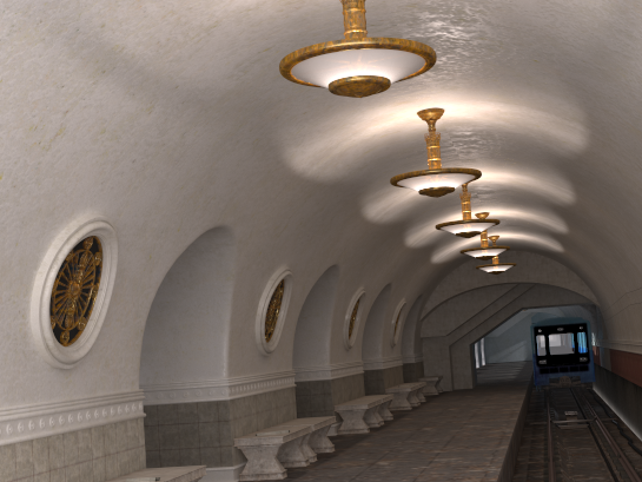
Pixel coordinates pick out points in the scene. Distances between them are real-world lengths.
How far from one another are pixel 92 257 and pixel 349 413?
1052cm

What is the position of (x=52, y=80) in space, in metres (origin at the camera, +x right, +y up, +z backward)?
(-1.66, 0.99, -6.61)

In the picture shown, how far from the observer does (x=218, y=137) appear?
9326mm

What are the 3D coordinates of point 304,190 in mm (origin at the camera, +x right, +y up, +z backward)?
(-194, 606, -12609)

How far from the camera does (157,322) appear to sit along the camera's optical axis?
12578mm

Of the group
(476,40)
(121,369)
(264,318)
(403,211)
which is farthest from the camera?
(403,211)

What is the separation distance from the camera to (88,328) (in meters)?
8.55

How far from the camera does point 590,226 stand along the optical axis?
17733 millimetres

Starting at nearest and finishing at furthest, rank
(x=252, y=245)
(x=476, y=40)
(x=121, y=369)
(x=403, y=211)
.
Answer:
(x=476, y=40) → (x=121, y=369) → (x=252, y=245) → (x=403, y=211)

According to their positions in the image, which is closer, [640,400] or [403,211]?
[403,211]

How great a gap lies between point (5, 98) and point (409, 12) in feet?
10.6

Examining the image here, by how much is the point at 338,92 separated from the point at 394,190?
899 cm

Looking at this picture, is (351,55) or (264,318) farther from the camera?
(264,318)

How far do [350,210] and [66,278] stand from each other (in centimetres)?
747

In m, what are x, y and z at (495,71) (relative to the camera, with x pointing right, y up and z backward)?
(1.61, 1.57, -9.64)

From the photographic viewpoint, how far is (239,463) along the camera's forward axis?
12571 millimetres

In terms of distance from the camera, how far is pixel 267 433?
1267cm

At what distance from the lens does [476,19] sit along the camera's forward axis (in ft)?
26.7

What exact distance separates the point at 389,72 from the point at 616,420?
24.3 meters

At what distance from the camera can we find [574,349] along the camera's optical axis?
3710 centimetres

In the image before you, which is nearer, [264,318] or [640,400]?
[264,318]

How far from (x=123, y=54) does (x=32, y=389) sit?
2579mm

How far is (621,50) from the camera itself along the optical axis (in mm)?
7453
